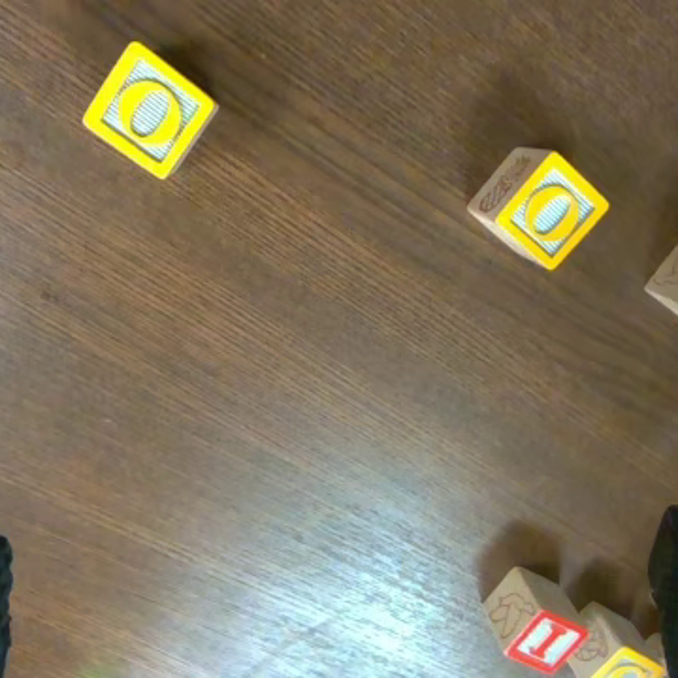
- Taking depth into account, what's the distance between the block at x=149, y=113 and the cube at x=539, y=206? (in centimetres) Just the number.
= 13
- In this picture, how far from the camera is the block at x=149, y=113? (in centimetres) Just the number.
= 19
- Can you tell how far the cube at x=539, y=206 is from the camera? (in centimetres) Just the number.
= 21
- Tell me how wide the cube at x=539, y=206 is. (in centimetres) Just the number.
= 4
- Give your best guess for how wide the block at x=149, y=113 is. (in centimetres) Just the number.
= 3
